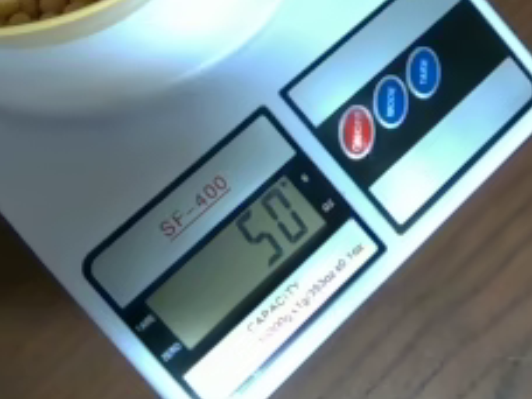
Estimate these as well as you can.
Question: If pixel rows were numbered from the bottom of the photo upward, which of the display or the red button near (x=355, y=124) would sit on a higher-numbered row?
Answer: the red button

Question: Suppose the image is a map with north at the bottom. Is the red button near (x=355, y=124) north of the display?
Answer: no

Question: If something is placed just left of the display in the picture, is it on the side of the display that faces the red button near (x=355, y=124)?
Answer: no

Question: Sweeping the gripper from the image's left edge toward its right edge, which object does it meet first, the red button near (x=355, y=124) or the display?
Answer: the display

